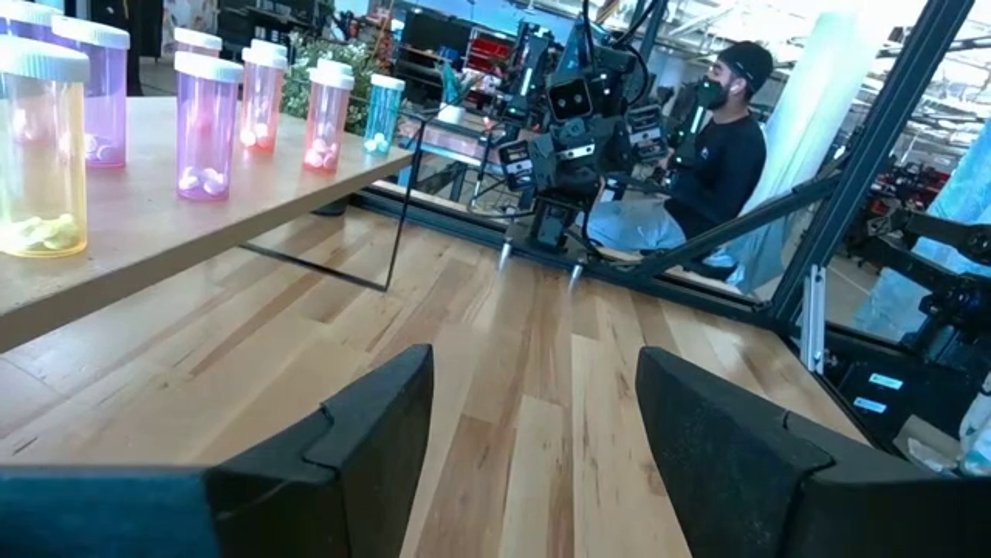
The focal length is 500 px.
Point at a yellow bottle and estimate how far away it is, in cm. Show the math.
Position in the image: (42, 68)
Edges: (44, 44), (44, 256)
Apparent span = 256 - 44 = 212 px
True span ≈ 6.3 cm
Distance from the camera = focal length × true span / apparent span = 500 × 6.3 / 212 = 14.9 cm
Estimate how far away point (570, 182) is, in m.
0.689
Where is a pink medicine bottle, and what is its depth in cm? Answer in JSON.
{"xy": [332, 79], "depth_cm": 30.9}
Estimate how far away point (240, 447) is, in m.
0.296
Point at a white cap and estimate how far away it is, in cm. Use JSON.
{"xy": [95, 33], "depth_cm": 21.0}
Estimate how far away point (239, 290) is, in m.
0.447
